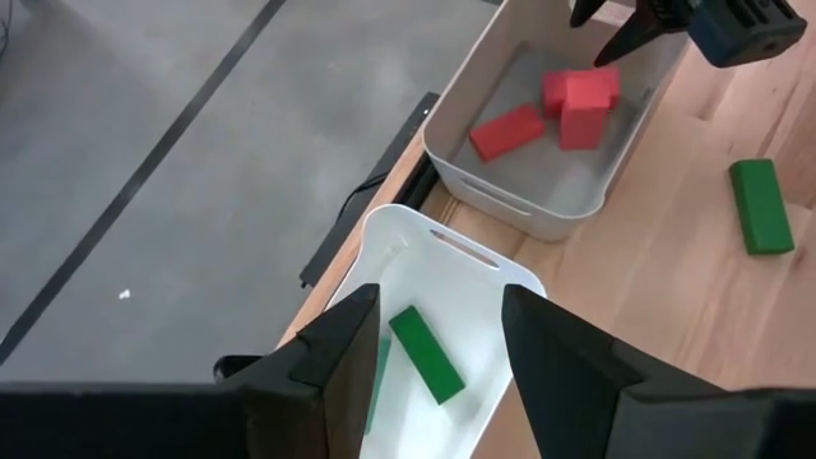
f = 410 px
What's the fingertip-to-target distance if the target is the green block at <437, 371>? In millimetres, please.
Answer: The separation between the fingertips and the green block at <437, 371> measures 222 millimetres.
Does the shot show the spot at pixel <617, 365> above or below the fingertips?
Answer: The spot at pixel <617, 365> appears below the fingertips in the shot.
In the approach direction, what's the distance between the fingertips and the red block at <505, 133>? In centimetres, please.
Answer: Moving straight along its axis, the tool tip reaches the level of the red block at <505, 133> after 27.9 centimetres.
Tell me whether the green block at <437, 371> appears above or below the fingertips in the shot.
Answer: The green block at <437, 371> appears below the fingertips in the shot.
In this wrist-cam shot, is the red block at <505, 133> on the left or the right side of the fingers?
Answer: In the photo, the red block at <505, 133> is found to the right of the gripper.
